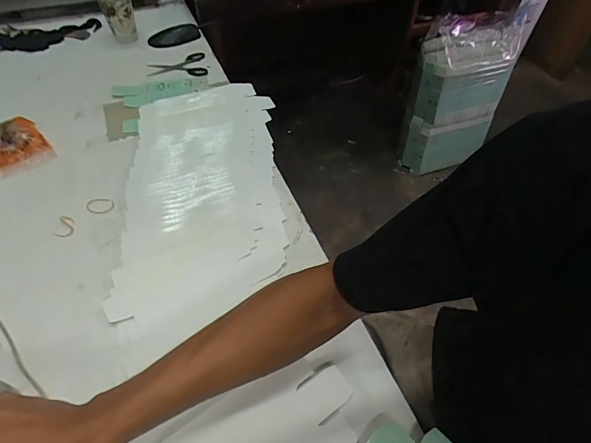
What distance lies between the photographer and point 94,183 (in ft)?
2.303

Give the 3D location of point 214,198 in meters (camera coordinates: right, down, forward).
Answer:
(-0.138, -0.040, 0.648)

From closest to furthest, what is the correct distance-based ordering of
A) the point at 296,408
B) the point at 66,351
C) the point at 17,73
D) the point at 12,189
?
the point at 296,408, the point at 66,351, the point at 12,189, the point at 17,73

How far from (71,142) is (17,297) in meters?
0.346

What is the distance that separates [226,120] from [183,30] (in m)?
0.431

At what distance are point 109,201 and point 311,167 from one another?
117.9 cm

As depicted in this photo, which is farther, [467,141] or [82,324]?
[467,141]

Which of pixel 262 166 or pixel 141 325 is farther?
pixel 262 166

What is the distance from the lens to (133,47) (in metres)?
1.011

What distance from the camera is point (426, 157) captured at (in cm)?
163.9

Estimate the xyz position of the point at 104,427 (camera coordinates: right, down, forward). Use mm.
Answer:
(-156, 169, 313)

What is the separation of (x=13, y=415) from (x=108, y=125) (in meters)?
0.633

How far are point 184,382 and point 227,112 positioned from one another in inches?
24.08

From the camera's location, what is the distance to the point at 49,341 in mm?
513

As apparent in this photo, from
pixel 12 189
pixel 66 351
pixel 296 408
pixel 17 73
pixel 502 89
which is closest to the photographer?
pixel 296 408

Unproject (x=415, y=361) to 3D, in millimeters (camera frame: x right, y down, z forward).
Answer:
(169, 196, 529)

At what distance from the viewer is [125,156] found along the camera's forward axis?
0.742 metres

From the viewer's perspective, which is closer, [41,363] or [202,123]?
[41,363]

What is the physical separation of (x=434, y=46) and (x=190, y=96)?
3.081 feet

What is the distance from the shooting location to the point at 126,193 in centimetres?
65.3

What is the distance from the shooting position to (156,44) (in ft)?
3.414

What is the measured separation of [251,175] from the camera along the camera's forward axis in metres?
0.695

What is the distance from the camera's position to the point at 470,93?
56.57 inches
